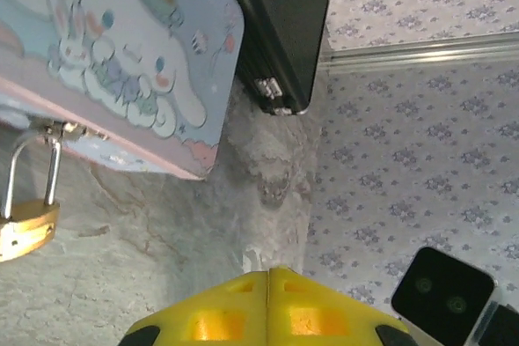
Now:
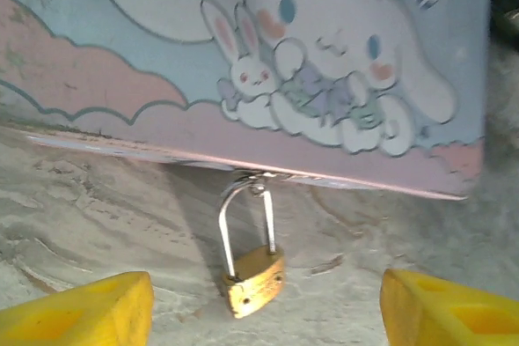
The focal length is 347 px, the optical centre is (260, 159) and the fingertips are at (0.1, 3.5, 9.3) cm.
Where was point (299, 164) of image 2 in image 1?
[95, 120]
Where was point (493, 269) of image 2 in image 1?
[221, 258]
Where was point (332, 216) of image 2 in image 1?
[105, 191]
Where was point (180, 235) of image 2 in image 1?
out of view
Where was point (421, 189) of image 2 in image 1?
[174, 163]
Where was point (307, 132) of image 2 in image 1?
[105, 101]
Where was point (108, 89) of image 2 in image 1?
out of view
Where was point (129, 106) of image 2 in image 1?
out of view
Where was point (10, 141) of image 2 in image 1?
out of view
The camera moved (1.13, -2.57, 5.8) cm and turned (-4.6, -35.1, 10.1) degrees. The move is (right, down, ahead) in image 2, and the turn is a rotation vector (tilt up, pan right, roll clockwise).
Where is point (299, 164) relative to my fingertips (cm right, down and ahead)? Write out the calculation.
In image 1: (95, 120)
Lens distortion: small
Corrected for the turn = (95, 120) rotated by (4.6, 35.1, -10.1) degrees = (311, 105)
Disparity in y = 105 - 164 = -59 px
Pixels from centre = 105 - 159 = -54 px
Depth = (focal length * move down - pixels from centre * move ahead) / disparity = (347 * (-2.57) - (-54) * 5.8) / (-59) = (-891.79 - (-313.2)) / (-59) = -578.59 / (-59) = 9.8 cm
Right of the camera = (x - centre x) * depth / focal length = (299 - 260) * 9.8 / 347 = 1.1 cm
Down from the camera = (y - centre y) * depth / focal length = (164 - 159) * 9.8 / 347 = 0.1 cm
From the fingertips = (right, down, depth) - fingertips = (1.1, 0.1, 9.8) - (0.1, 3.5, 9.3) = (1.0, -3.4, 0.5) cm
Between the fingers? no
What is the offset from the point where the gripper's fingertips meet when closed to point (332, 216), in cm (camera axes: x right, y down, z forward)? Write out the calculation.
In image 1: (105, 191)
Lens distortion: small
Corrected for the turn = (105, 191) rotated by (4.6, 35.1, -10.1) degrees = (332, 167)
Disparity in y = 167 - 216 = -49 px
Pixels from centre = 167 - 159 = 8 px
Depth = (focal length * move down - pixels from centre * move ahead) / disparity = (347 * (-2.57) - 8 * 5.8) / (-49) = (-891.79 - 46.4) / (-49) = -938.19 / (-49) = 19.1 cm
Right of the camera = (x - centre x) * depth / focal length = (332 - 260) * 19.1 / 347 = 4.0 cm
Down from the camera = (y - centre y) * depth / focal length = (216 - 159) * 19.1 / 347 = 3.1 cm
From the fingertips = (right, down, depth) - fingertips = (4.0, 3.1, 19.1) - (0.1, 3.5, 9.3) = (3.9, -0.4, 9.8) cm
Between the fingers? no
